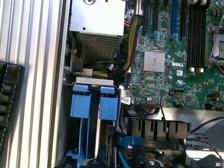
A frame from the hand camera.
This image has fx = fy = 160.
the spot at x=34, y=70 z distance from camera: 13.1 inches
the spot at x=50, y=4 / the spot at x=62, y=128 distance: 11.2 inches
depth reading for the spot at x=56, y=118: 6.5 inches
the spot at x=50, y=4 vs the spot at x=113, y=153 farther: the spot at x=50, y=4
